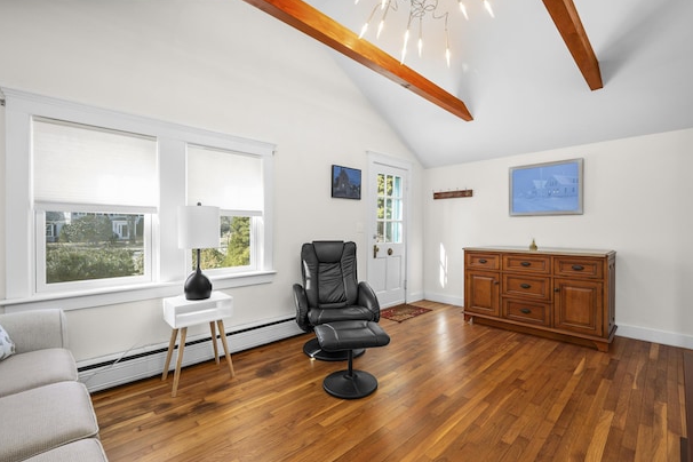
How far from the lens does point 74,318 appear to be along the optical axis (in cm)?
234

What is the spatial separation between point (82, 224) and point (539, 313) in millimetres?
4265

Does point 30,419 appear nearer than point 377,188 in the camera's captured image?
Yes

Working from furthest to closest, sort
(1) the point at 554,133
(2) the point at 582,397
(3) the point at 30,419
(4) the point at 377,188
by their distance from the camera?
(4) the point at 377,188 > (1) the point at 554,133 > (2) the point at 582,397 > (3) the point at 30,419

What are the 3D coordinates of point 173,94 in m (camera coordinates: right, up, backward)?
(-1.44, 1.14, -2.73)

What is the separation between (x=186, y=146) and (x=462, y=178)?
365 cm

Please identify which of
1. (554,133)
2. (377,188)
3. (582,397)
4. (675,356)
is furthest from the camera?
(377,188)

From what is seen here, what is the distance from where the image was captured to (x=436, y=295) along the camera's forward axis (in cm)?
507

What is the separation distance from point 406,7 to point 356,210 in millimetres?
2233

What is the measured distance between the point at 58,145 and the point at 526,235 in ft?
15.6

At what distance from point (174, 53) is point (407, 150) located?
10.7 feet

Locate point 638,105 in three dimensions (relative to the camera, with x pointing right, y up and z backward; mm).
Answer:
(2806, 1203, -3075)

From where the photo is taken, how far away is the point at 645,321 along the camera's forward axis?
10.9 ft

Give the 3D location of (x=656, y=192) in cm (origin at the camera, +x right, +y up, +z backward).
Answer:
(316, 39, -325)

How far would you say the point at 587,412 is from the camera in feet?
6.84

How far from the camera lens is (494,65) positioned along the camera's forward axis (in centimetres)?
323

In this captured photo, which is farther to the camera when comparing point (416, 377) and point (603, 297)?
point (603, 297)

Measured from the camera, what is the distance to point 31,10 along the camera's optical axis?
2.16 m

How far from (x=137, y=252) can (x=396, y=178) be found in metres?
3.41

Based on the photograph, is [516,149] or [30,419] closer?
[30,419]

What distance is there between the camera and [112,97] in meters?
2.45

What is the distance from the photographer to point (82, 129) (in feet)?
7.79

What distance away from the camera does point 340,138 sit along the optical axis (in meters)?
4.03
